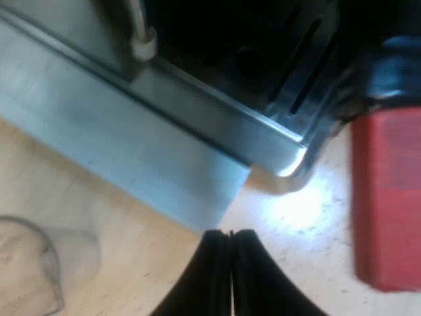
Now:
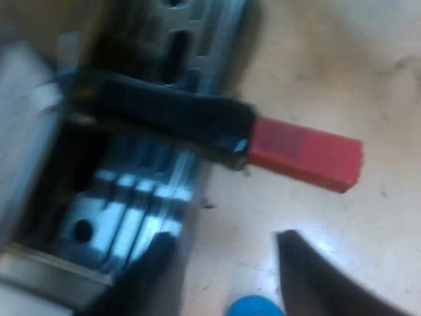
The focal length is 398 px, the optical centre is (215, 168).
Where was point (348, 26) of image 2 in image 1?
out of view
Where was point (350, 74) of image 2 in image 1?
out of view
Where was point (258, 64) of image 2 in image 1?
out of view
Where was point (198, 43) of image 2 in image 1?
out of view
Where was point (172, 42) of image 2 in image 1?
out of view
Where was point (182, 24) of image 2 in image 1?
out of view
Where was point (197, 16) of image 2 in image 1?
out of view
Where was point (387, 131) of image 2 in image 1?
out of view
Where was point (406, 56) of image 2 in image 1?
out of view
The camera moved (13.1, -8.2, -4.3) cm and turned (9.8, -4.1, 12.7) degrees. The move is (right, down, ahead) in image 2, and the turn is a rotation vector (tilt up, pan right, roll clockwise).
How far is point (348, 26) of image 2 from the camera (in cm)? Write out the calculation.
Match in image 1: out of view, so can't triangulate
Estimated depth ≈ 40.6 cm
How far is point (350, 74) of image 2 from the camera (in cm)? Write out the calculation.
Match in image 1: out of view, so can't triangulate
Estimated depth ≈ 39.0 cm
